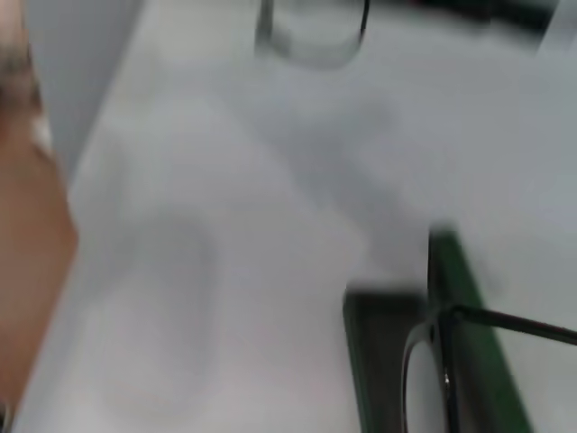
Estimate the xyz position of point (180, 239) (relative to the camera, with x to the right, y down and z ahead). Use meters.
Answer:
(-0.091, 0.017, 0.439)

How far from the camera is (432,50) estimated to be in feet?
2.107

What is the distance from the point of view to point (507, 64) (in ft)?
2.079

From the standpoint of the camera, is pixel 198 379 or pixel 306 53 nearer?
pixel 198 379

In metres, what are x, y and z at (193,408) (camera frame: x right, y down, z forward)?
(-0.066, 0.124, 0.359)

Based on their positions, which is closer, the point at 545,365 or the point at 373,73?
the point at 545,365

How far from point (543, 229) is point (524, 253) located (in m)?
0.037

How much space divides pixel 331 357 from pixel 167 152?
9.35 inches

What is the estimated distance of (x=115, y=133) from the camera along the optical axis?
0.516 m

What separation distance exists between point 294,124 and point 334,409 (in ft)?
0.890

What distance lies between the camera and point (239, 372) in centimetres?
37.5

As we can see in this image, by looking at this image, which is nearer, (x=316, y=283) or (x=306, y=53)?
(x=316, y=283)

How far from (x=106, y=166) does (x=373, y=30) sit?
0.369 m

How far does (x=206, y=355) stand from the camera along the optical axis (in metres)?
0.380

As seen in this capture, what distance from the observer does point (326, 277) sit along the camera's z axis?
16.62 inches

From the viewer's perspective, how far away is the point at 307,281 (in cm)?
41.9

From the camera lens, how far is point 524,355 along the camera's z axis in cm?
40.8
